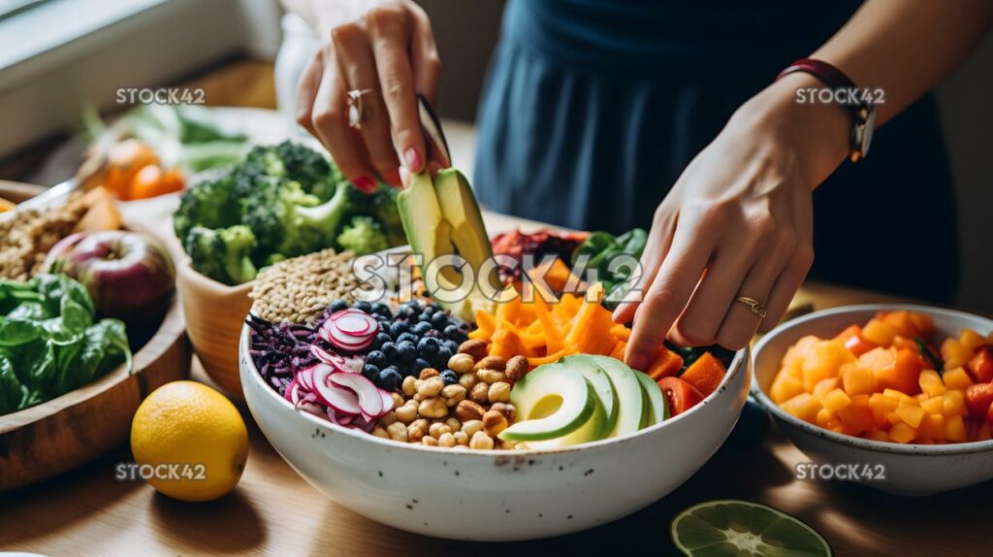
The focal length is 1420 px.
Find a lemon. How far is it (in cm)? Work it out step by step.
Position in the image: (189, 442)
Endpoints: (151, 394), (229, 491)
Size in the image = √((229 - 151)² + (491 - 394)²) = 124 px
True size ≈ 7.4 cm
Depth = focal length × true size / size in the image = 1420 × 7.4 / 124 = 84.7 cm
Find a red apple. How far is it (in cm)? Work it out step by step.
Position in the image: (117, 270)
Endpoints: (51, 248), (173, 288)
Size in the image = √((173 - 51)² + (288 - 248)²) = 128 px
True size ≈ 8.7 cm
Depth = focal length × true size / size in the image = 1420 × 8.7 / 128 = 96.5 cm
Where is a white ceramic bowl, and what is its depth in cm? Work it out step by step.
Position in the image: (497, 474)
Endpoints: (267, 438), (712, 454)
Size in the image = √((712 - 267)² + (454 - 438)²) = 445 px
True size ≈ 24.0 cm
Depth = focal length × true size / size in the image = 1420 × 24.0 / 445 = 76.6 cm
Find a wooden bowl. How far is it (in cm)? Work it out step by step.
Position in the image: (214, 323)
Endpoints: (183, 255), (236, 397)
Size in the image = √((236 - 183)² + (397 - 255)²) = 152 px
True size ≈ 9.7 cm
Depth = focal length × true size / size in the image = 1420 × 9.7 / 152 = 90.6 cm
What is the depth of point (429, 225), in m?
0.92
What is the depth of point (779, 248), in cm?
83.7
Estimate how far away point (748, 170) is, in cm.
85.2
